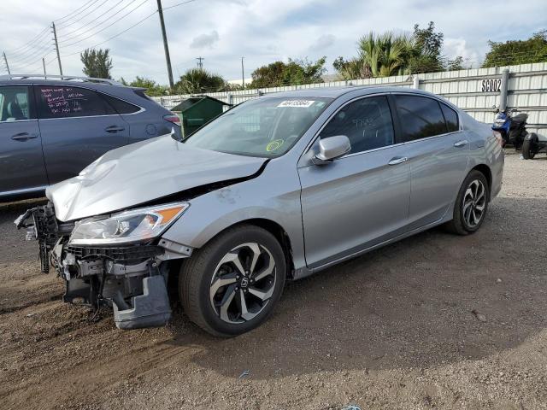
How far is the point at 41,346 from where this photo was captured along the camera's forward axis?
9.47 feet

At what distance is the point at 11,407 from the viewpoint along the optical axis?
7.68 ft

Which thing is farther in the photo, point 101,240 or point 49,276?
point 49,276

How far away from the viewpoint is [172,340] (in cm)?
295

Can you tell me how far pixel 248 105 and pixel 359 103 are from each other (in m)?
1.13

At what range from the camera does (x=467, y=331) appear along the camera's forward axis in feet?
9.82

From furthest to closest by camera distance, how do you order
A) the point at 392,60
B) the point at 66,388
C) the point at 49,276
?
the point at 392,60 → the point at 49,276 → the point at 66,388

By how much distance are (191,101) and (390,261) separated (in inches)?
244

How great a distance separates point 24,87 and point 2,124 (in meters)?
0.55

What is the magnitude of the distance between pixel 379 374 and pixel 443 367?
0.39m

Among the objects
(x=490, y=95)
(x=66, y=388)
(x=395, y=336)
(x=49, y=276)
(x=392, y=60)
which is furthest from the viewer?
(x=392, y=60)

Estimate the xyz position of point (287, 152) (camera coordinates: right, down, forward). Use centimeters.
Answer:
(10, -38, 315)

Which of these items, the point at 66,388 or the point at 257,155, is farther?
the point at 257,155

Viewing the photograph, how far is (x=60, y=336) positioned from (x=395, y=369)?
2.20 m

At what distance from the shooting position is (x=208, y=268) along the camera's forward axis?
264cm

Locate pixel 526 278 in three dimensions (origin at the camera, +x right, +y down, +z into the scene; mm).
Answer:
(2180, 631, 3799)

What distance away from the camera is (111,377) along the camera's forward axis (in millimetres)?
2572

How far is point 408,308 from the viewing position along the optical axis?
332cm

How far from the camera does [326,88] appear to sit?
404 centimetres

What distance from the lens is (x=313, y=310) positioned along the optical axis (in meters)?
3.30

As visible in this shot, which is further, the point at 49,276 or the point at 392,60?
the point at 392,60

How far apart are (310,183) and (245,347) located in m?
1.20

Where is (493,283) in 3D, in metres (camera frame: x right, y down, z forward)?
(1.86, 0.66, 3.72)
